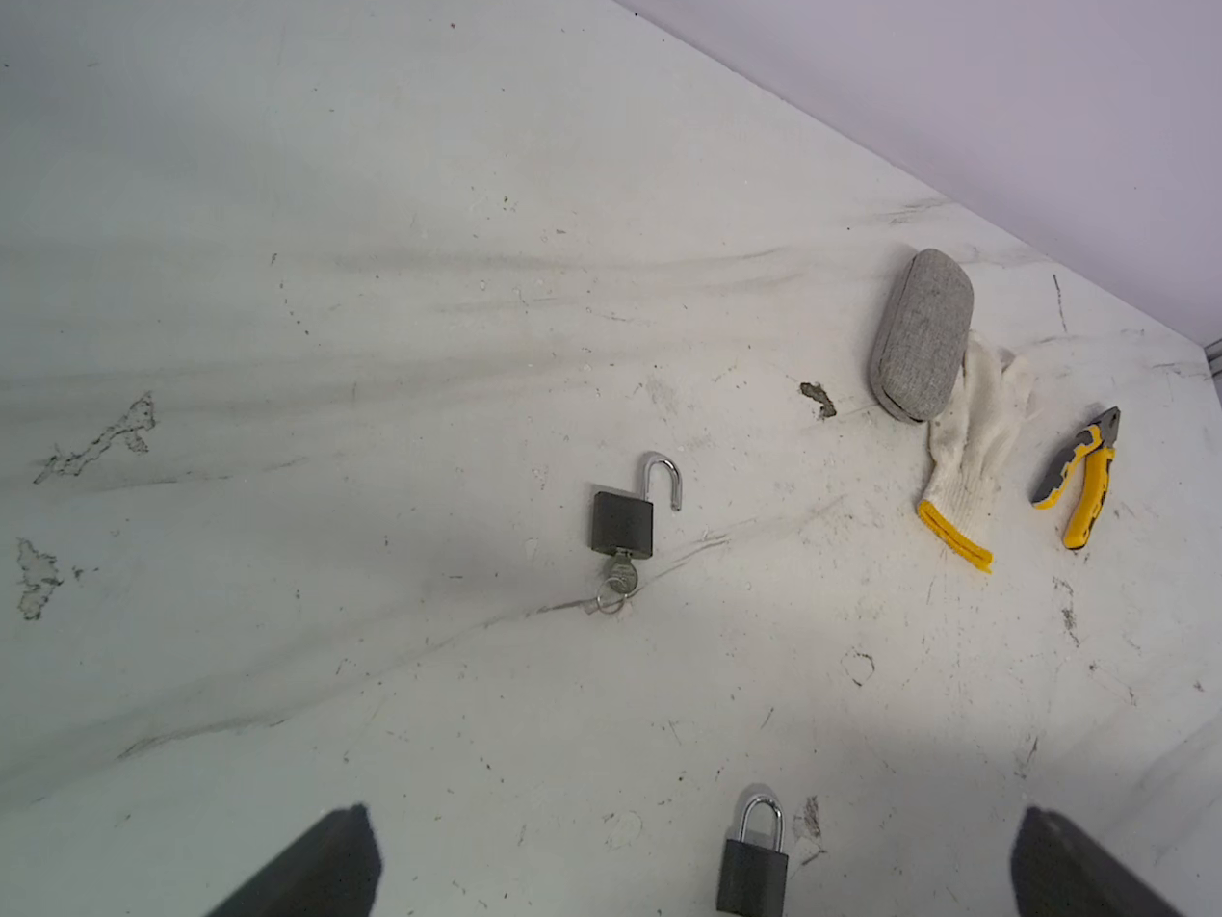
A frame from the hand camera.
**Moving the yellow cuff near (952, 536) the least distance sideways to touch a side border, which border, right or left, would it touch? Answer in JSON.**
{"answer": "right"}

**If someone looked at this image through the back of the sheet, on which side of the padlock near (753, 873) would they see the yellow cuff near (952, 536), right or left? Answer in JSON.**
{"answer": "left"}

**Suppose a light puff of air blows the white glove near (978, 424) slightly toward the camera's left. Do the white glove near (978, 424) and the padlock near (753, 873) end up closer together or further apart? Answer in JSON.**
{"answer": "closer together"}

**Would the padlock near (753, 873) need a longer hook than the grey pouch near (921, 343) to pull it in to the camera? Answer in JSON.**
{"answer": "no"}

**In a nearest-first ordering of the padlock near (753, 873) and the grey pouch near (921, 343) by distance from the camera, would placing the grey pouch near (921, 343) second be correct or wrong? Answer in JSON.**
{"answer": "correct"}

